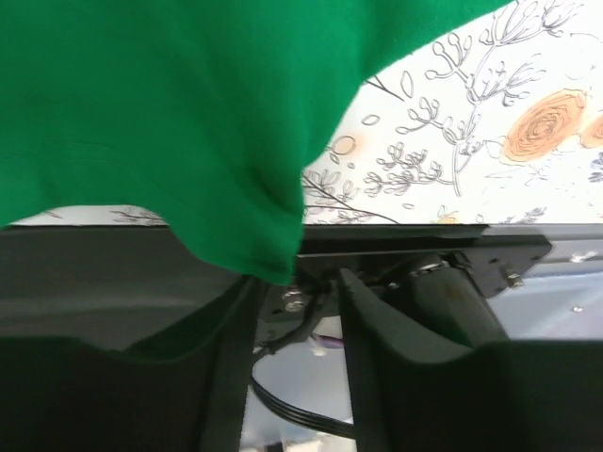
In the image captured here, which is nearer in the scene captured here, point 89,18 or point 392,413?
point 392,413

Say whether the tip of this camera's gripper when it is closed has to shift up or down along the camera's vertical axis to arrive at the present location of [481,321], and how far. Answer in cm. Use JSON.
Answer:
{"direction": "down", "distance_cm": 2.8}

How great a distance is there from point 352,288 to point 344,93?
0.207 ft

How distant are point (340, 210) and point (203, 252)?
66 millimetres

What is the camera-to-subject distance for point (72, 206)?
132 mm

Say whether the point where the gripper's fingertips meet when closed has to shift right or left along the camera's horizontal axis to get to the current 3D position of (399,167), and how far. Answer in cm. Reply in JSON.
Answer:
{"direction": "right", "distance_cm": 4.4}

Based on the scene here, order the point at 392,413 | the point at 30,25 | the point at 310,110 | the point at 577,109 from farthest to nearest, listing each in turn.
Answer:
the point at 577,109 → the point at 310,110 → the point at 30,25 → the point at 392,413

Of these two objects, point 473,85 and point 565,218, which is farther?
point 565,218

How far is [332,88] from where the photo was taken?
0.377 ft

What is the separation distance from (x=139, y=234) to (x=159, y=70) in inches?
2.92

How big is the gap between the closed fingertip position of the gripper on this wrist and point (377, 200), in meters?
0.056

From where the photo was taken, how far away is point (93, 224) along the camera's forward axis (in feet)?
0.463

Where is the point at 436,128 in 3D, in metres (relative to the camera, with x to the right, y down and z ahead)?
(0.055, -0.041, 0.149)

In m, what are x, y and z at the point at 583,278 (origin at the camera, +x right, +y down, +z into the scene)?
(0.258, 0.044, 0.335)

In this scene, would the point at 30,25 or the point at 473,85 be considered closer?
the point at 30,25

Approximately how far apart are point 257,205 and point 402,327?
0.225 ft

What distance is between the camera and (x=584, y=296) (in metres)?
0.381

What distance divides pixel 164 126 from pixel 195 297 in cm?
11.0

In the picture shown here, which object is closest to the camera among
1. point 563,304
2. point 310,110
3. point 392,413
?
point 392,413

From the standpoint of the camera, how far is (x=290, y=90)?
109mm

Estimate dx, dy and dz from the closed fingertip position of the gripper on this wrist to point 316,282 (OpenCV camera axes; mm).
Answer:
(10, 11, 63)

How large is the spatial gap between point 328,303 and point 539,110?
5.85 inches

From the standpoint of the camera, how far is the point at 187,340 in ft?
0.258

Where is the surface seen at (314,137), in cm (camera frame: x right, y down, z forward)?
(0.4, -3.1, 12.6)

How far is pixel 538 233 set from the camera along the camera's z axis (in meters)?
0.243

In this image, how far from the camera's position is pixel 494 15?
0.117 meters

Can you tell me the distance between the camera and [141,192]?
0.125m
